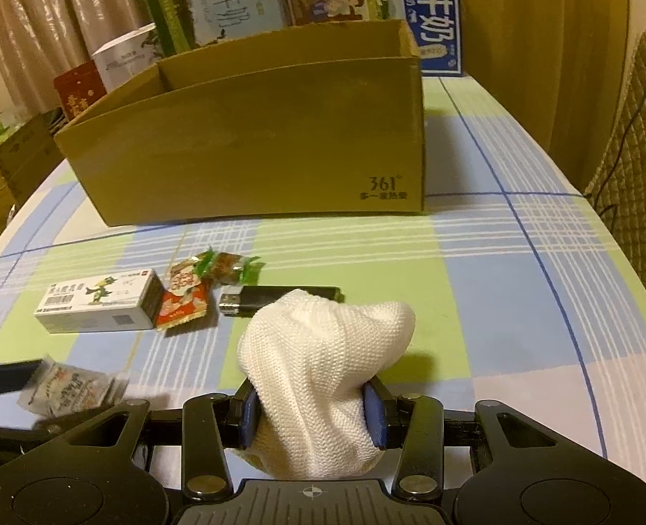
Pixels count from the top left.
Operator: Is it the spot at [250, 400] or the spot at [228, 161] that's farther from the camera?
Robot: The spot at [228, 161].
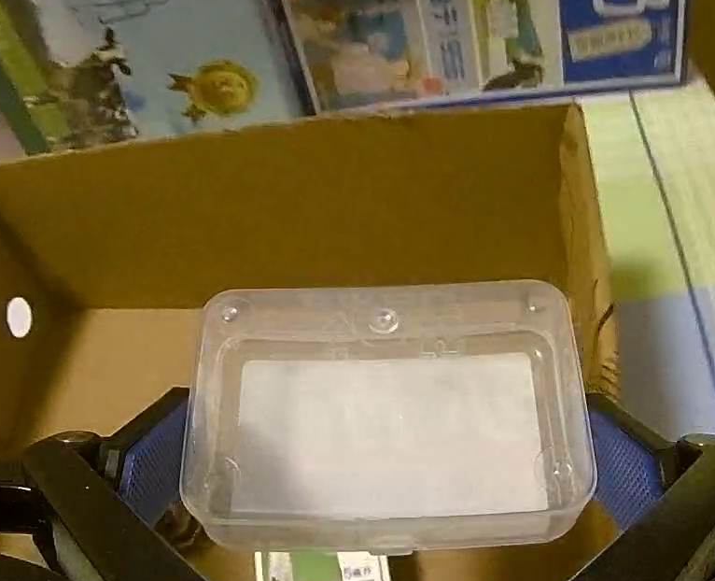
Operator: Is it the spot at [439, 130] or the spot at [311, 518] that's farther from the camera?
Robot: The spot at [439, 130].
